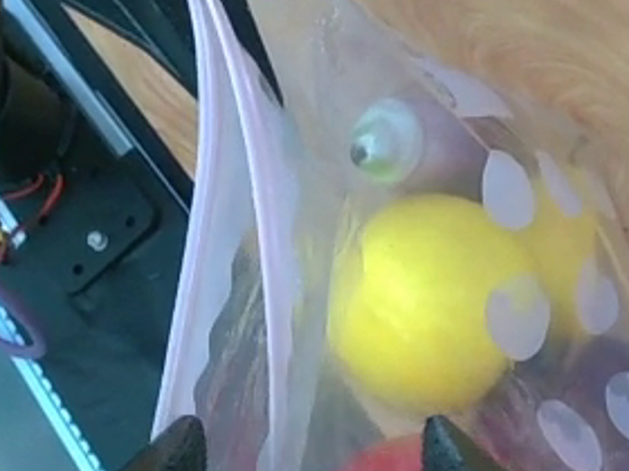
I'm checking: pixel (493, 351) further than 40cm from the camera?
=> No
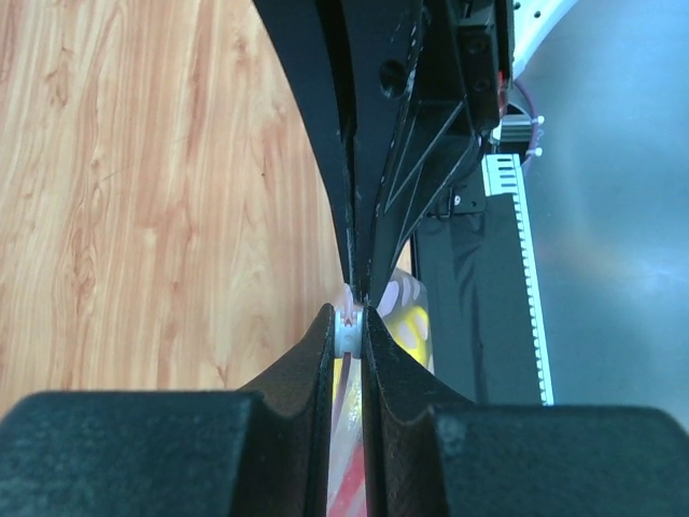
I'm checking: pixel (557, 325) further than 30cm from the camera?
=> Yes
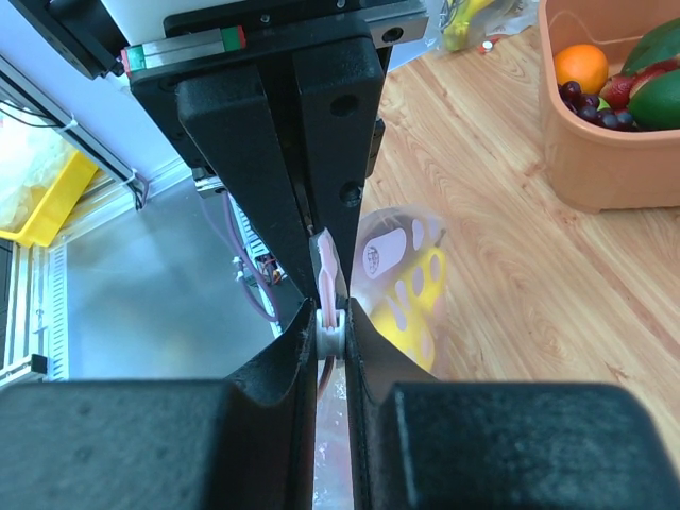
I'm checking: pixel (96, 19) further than 50cm from the camera?
=> No
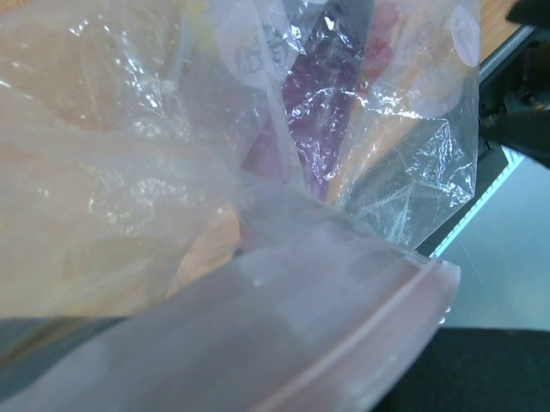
I'm checking: pixel (346, 225) further than 40cm from the camera?
=> No
